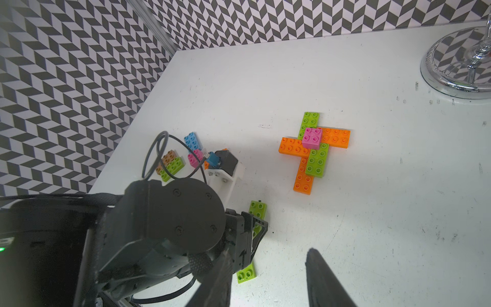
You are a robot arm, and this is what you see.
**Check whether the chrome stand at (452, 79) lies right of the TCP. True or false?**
true

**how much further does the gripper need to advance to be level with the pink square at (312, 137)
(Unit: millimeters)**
Along the gripper's pointing direction, the pink square at (312, 137) lies ahead of the fingertips by 239 mm.

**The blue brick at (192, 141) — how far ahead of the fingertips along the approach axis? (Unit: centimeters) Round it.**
Ignoring sideways offset, the blue brick at (192, 141) is ahead of the fingertips along the tool axis by 35 cm.

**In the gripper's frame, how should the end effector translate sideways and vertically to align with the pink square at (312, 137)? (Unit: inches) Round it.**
To center the pink square at (312, 137) on the tool axis, the gripper moves 4 in to the right and 1 in down.

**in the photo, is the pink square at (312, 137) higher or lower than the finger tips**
In the photo, the pink square at (312, 137) appears higher than the finger tips.

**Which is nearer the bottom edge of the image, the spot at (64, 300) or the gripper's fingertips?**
The spot at (64, 300) is nearer the bottom of the image than the gripper's fingertips.

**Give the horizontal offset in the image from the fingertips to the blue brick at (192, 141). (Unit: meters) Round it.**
The lateral shift required before the jaws line up with the blue brick at (192, 141) is 0.15 m to the left.

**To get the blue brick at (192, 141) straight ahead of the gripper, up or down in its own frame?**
To aim directly at the blue brick at (192, 141), the end effector must shift, in its own frame, down.

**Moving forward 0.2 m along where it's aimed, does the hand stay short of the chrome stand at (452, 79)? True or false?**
true

